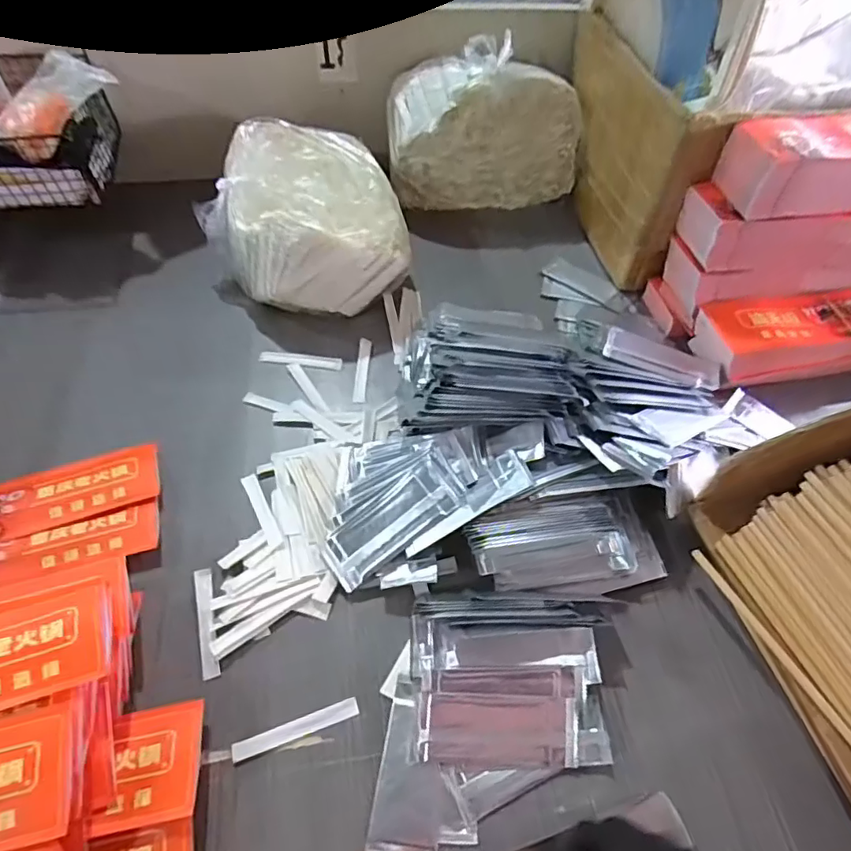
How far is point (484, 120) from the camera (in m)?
0.708
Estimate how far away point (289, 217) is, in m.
0.599
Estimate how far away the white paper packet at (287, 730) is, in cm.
41.8
